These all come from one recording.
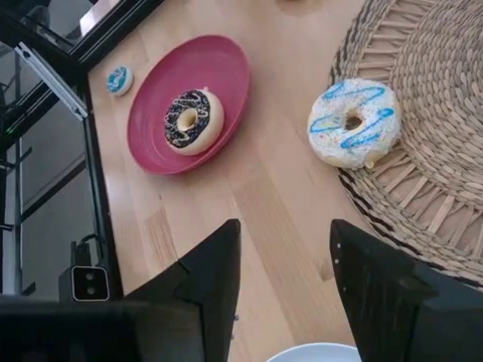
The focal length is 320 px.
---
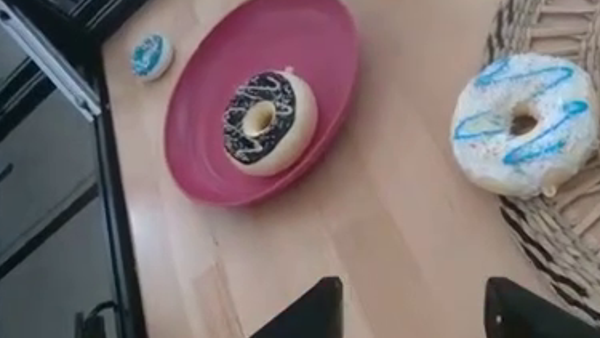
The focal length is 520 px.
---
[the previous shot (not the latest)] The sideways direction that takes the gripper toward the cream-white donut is right.
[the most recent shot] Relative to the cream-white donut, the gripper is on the left.
